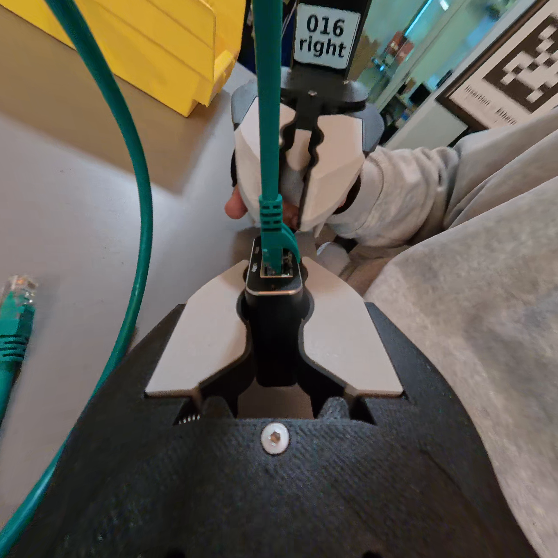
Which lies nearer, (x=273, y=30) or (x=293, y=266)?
(x=273, y=30)

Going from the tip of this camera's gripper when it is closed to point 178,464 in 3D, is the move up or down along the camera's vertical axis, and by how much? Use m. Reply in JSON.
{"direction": "down", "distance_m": 0.046}

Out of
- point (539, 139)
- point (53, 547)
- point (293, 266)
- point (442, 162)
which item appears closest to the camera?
point (53, 547)

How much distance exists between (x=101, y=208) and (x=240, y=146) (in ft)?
0.39

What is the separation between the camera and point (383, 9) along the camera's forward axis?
157.48 inches

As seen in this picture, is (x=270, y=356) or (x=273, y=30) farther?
(x=270, y=356)

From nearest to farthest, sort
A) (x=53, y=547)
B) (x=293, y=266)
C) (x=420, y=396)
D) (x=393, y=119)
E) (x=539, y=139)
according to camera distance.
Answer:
(x=53, y=547), (x=420, y=396), (x=293, y=266), (x=539, y=139), (x=393, y=119)

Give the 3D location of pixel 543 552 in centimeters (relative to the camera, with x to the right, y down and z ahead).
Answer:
(16.3, 16.8, 14.4)

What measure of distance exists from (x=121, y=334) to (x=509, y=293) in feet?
0.95

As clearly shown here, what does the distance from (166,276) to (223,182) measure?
14.0cm

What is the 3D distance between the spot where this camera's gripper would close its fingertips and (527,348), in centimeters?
20.8

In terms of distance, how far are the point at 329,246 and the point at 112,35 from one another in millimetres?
348

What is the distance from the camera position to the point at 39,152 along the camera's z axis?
6.42 inches

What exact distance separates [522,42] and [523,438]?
34.74 inches

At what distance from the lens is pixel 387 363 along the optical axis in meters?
0.07

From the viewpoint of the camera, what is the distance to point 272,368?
0.336ft

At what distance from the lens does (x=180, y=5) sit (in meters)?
0.20

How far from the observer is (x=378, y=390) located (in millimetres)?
63

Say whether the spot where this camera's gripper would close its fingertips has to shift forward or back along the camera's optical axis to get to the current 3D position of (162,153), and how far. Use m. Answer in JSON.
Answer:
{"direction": "forward", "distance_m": 0.085}

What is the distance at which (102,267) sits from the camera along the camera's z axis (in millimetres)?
146

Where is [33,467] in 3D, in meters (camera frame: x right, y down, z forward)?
(-0.098, 0.075, 0.094)

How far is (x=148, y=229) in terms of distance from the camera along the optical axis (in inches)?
5.29

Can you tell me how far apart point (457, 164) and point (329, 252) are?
0.20 m

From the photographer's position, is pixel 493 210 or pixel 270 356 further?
pixel 493 210

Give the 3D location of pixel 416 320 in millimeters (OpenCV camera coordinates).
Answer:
(142, 43, 241)

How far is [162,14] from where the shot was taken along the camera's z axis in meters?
0.21

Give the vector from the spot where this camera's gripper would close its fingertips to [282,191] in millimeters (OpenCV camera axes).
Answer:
(4, -61, 42)
